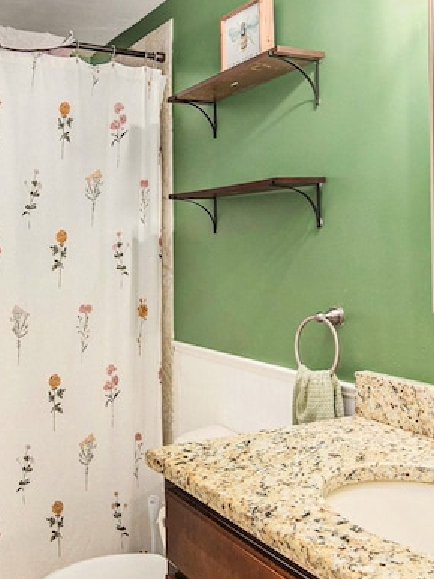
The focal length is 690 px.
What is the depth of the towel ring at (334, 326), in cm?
173.9
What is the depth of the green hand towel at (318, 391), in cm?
163.9
